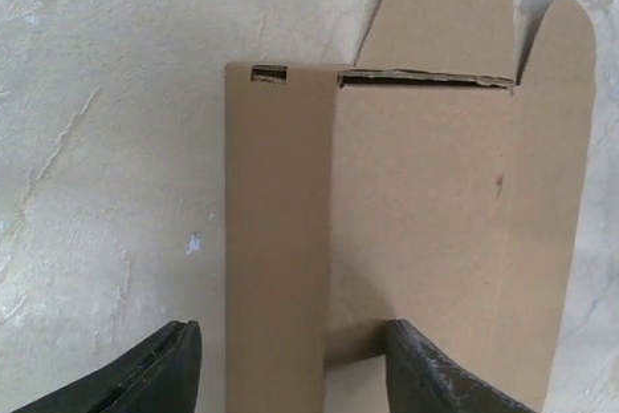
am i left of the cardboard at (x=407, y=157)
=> Yes.
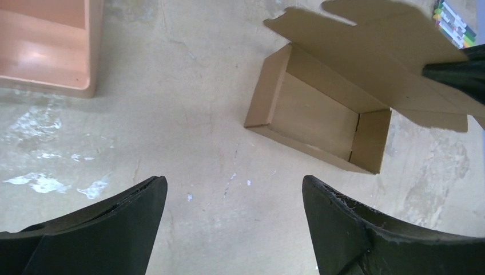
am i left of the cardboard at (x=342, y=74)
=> Yes.
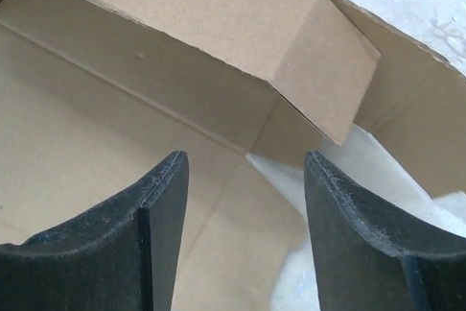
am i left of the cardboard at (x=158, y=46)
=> No.
